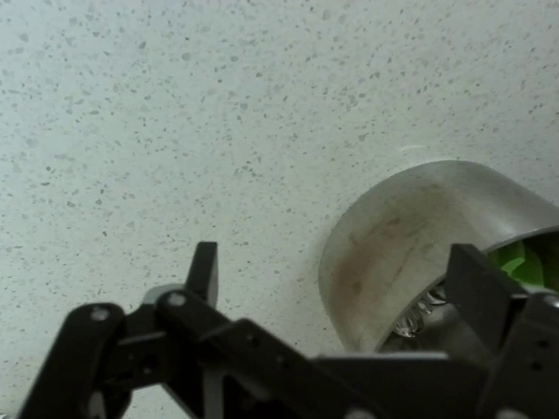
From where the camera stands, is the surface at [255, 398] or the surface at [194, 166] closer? I'd say the surface at [255, 398].
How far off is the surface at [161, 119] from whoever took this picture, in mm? I'd say 236 mm.
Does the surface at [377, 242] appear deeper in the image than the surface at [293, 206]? No
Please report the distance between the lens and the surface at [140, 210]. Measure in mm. Roughly 260 mm from the viewpoint.
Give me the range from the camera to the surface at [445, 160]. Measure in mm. It's about 301 mm away.
